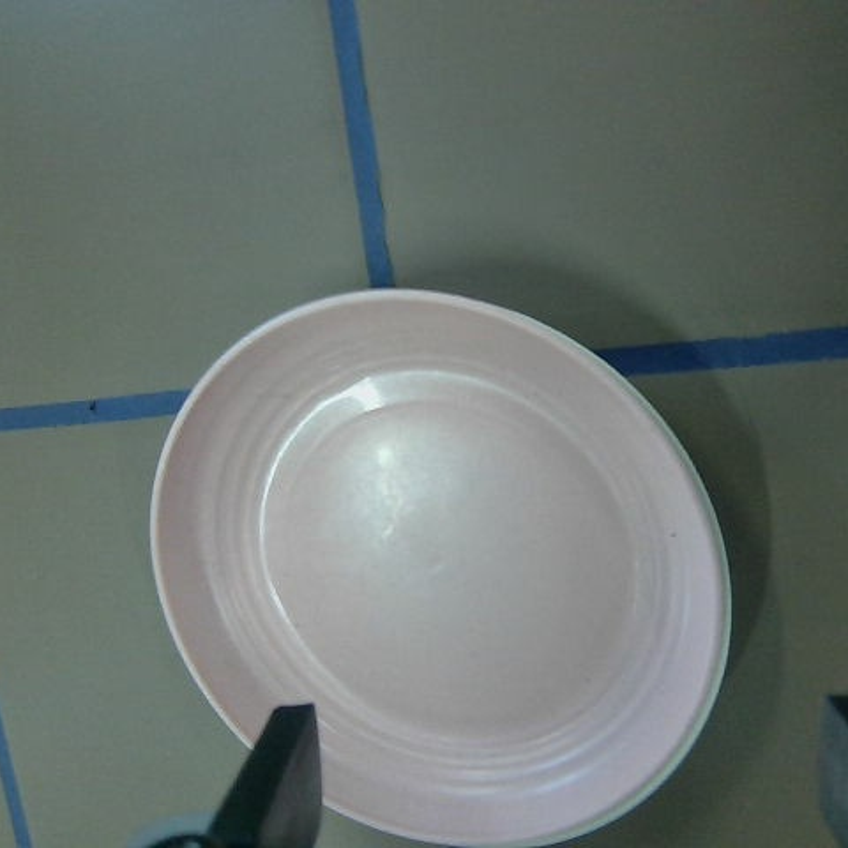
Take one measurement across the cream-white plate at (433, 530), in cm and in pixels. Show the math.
Real size: about 20.5 cm
Opposite edges: (200, 380), (685, 751)
Size in the image = sqrt((685 - 200)^2 + (751 - 380)^2) = 611 px
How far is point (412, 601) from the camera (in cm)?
31.5
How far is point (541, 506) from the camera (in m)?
0.29
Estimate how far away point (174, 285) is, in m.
0.33
